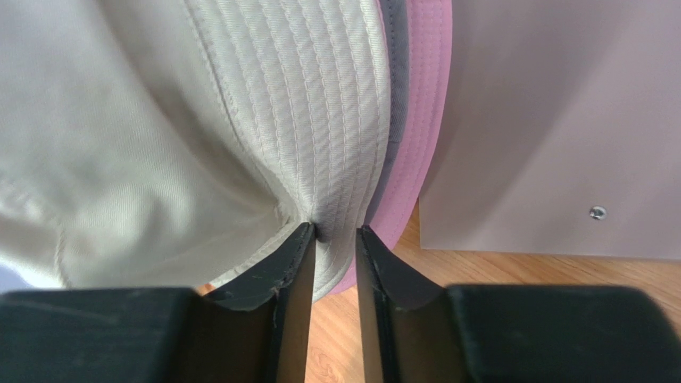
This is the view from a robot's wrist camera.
[request] Can you tell if pixel <459, 139> is more than 100 millimetres away from the camera?
[reply] yep
[request] distance camera pixel <589, 58>
Measure in millimetres. Tell me briefly.
[reply] Maybe 210 millimetres.
[request] Need depth of pixel <473, 92> from the camera. Measure in millimetres. Tell me briefly.
[reply] Its depth is about 247 millimetres.
[request] the depth at pixel <459, 167>? Measure in millimetres. Tell me briefly.
[reply] Somewhere near 252 millimetres.
[request] Distance, pixel <534, 57> to pixel <589, 58>? Measure in millimetres. Tell me briefly.
[reply] About 30 millimetres, straight-line.
[request] distance camera pixel <534, 57>
Measure in millimetres. Tell me briefly.
[reply] Looks like 226 millimetres.
